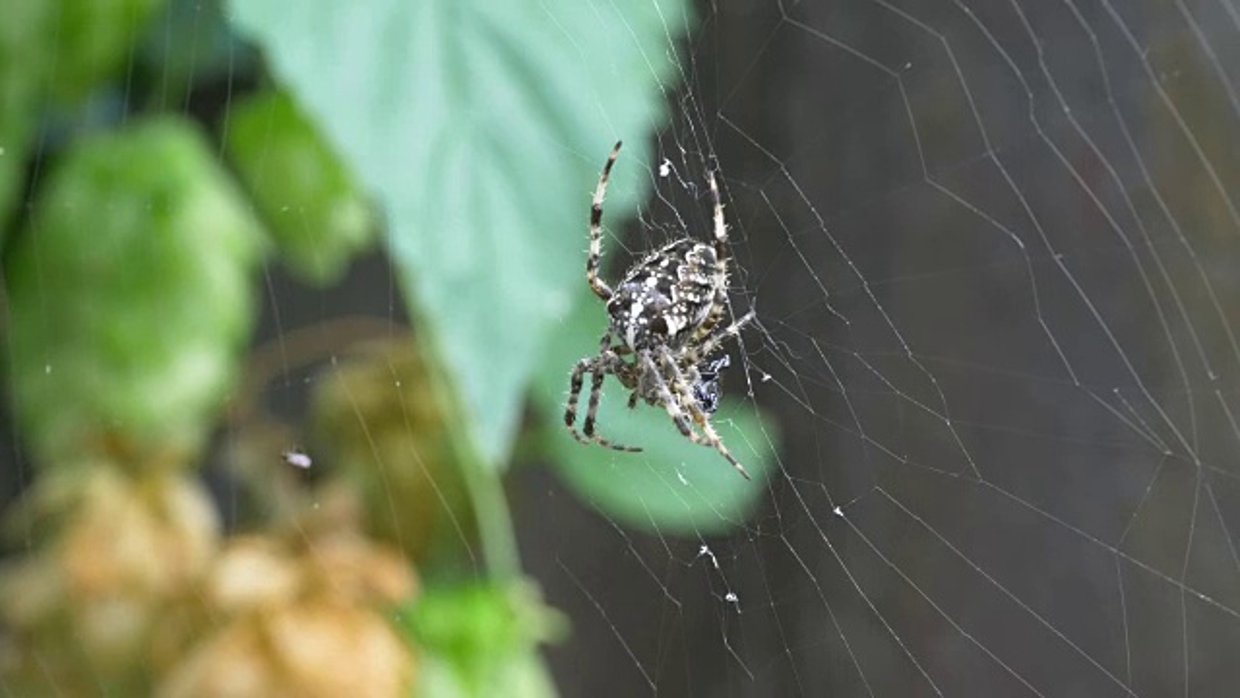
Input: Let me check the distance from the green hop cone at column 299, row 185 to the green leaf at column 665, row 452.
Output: The distance is about 43 millimeters.
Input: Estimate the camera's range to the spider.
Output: Around 187 millimeters.
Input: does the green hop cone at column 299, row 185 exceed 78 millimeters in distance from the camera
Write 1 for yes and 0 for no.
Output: 1
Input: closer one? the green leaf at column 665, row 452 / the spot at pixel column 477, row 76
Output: The spot at pixel column 477, row 76, it seems.
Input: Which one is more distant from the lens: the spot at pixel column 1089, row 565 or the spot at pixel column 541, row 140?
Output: The spot at pixel column 1089, row 565 is the farther one.
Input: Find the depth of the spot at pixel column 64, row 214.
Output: 172 millimeters, roughly.
